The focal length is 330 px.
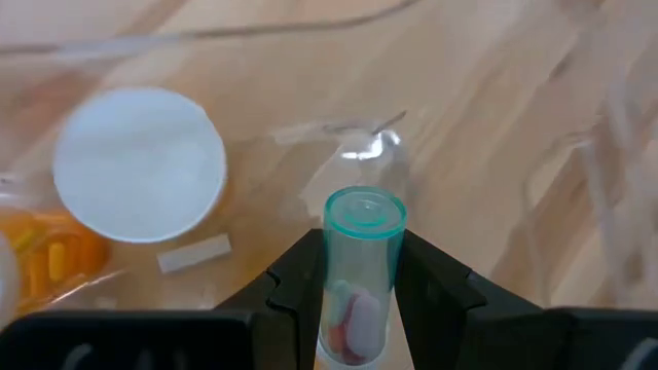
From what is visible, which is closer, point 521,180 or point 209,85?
point 209,85

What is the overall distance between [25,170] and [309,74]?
0.454ft

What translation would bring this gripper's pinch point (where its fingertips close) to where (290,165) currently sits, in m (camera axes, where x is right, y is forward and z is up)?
(-0.031, 0.064, 0.030)

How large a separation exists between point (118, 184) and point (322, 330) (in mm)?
74

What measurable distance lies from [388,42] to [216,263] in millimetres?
152

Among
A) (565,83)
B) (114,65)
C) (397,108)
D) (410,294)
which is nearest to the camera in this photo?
(410,294)

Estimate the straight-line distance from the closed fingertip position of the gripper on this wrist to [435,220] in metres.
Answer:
0.095

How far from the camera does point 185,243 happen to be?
15.9 centimetres

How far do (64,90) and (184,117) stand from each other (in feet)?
0.311

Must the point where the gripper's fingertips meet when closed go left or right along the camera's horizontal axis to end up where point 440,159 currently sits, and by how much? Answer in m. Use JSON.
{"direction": "right", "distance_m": 0.054}

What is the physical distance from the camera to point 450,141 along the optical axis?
0.197 meters

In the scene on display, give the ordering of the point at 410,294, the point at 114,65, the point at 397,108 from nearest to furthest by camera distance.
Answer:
1. the point at 410,294
2. the point at 114,65
3. the point at 397,108

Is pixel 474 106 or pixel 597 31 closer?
pixel 474 106

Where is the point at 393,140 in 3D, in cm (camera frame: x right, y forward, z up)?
(3.5, 18.8, 2.7)

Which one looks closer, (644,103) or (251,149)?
(251,149)

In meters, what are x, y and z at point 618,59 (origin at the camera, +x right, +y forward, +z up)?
(0.203, 0.233, 0.091)

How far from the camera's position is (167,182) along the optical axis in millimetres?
97

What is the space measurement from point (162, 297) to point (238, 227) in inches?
1.82

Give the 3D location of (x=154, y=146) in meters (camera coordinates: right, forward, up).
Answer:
(-0.052, 0.098, 0.012)

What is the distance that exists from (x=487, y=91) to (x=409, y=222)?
0.097 meters

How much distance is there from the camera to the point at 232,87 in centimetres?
16.9

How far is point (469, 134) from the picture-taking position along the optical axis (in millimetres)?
201

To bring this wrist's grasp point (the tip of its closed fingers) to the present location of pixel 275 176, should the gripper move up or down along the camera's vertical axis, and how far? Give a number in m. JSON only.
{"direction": "up", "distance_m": 0.025}

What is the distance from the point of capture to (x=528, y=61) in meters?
0.215

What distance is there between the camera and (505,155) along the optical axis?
0.206 metres

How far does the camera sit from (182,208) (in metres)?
0.097

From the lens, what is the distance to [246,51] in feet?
0.561
